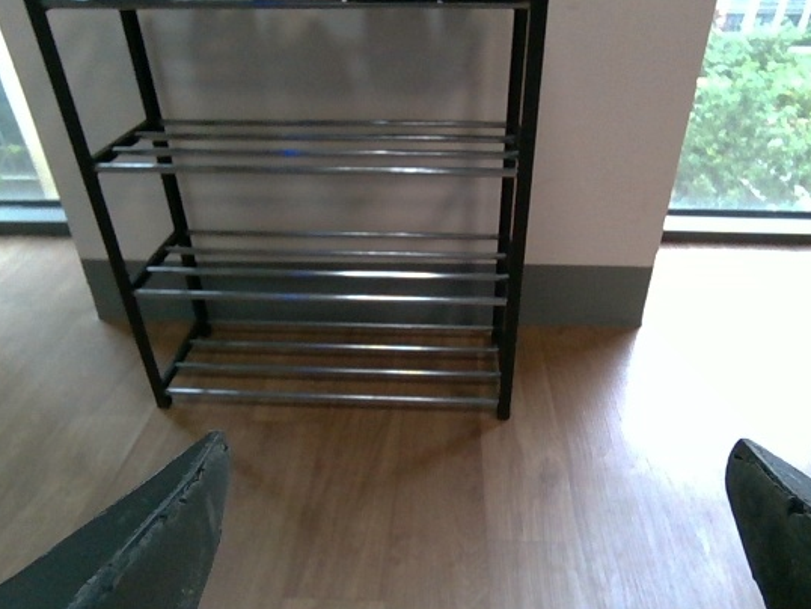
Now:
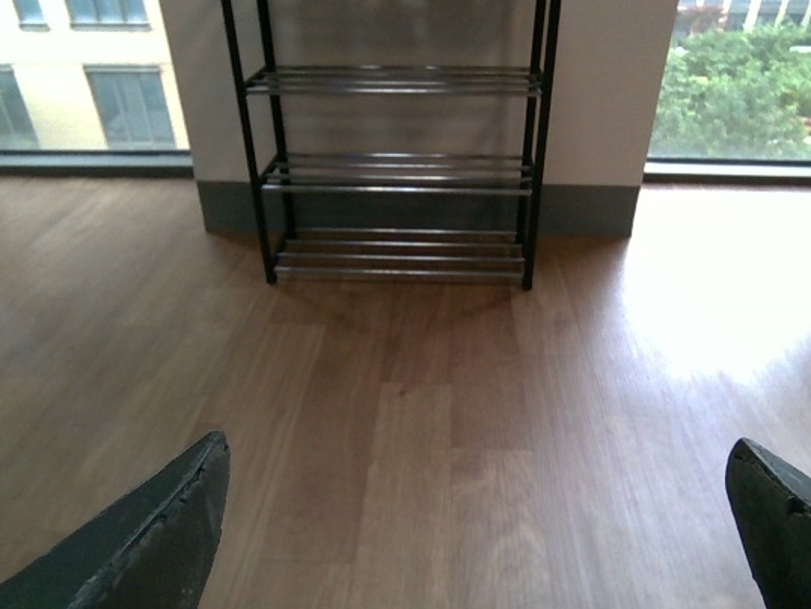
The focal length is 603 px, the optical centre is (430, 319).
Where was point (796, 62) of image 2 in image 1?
[795, 63]
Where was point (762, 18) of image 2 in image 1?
[760, 19]
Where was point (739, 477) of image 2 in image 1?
on the gripper
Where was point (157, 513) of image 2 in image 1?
on the gripper
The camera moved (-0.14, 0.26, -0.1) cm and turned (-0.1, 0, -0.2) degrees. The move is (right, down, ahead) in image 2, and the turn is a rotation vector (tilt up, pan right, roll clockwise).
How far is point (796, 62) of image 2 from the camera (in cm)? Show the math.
In image 1: (795, 63)
Lens distortion: small
Without the rotation = (795, 63) rotated by (0.1, 0, 0.2) degrees = (796, 63)
Parallax in y = 63 − 62 = 1 px, too small to triangulate
Estimated depth ≈ 141.6 cm
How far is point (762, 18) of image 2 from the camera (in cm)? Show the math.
In image 1: (760, 19)
Lens distortion: small
Without the rotation = (760, 19) rotated by (0.1, 0, 0.2) degrees = (761, 19)
Parallax in x = 761 − 762 = -1 px, too small to triangulate
Estimated depth ≈ 136.6 cm
